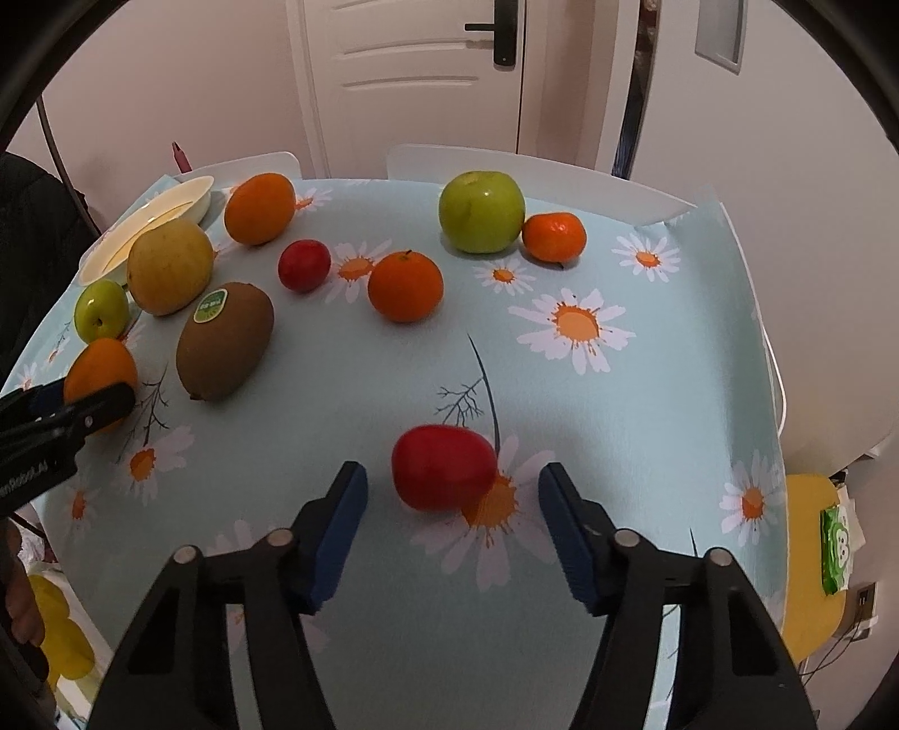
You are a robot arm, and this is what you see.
Is the smooth red fruit at [444, 467] farther from the camera than the larger green apple at [482, 206], or is it the other way around?
Answer:
The larger green apple
Across, is the smooth red fruit at [444, 467] bigger than 0.6 inches? True or false?
Answer:
True
Tell me the distance from the viewpoint to the yellow pear at [169, 262].
Answer:
6 inches
In the actual world, the yellow pear at [169, 262] is how far from the larger green apple at [482, 206]?
Answer:
8 inches
